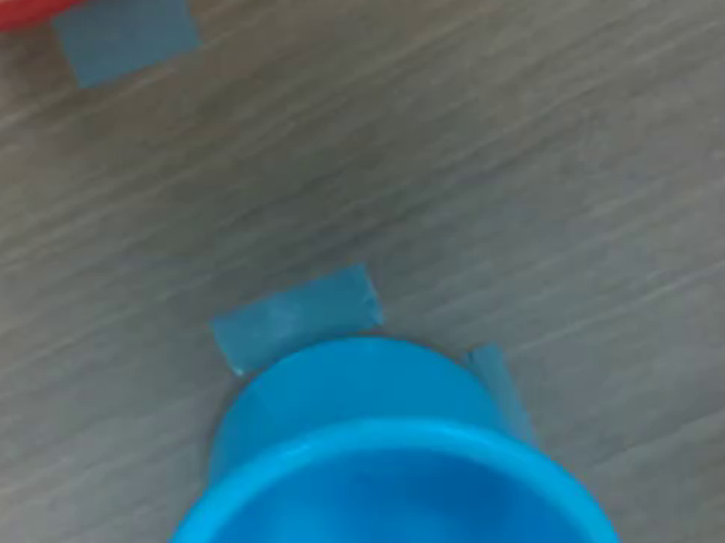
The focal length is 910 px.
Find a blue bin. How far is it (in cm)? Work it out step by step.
Position in the image: (314, 429)
Opposite edges: (176, 533), (572, 479)
Apparent size = √((572 - 176)² + (533 - 479)²) = 400 px
True size ≈ 7.7 cm
Distance from the camera = focal length · true size / apparent size = 910 · 7.7 / 400 = 17.5 cm
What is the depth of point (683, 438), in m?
0.257
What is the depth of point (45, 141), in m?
0.227
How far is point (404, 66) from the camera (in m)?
0.222
